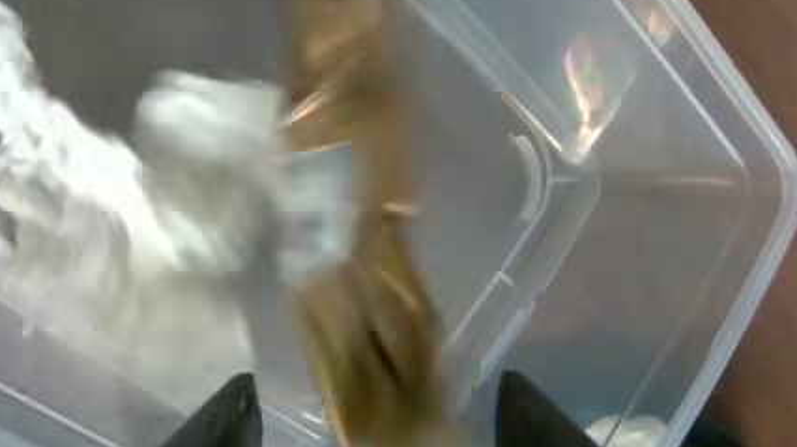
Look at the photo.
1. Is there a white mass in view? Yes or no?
Yes
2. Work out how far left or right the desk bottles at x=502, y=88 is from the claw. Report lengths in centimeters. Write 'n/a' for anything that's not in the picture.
n/a
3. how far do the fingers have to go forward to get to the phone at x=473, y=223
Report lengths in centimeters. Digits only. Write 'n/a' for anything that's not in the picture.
n/a
